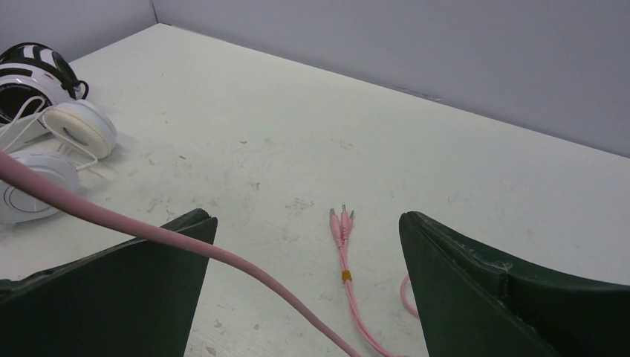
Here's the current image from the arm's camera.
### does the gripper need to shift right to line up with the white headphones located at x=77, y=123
no

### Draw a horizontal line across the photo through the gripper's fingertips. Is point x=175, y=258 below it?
yes

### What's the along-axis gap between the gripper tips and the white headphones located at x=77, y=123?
23.6 cm

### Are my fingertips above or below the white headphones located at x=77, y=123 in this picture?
below

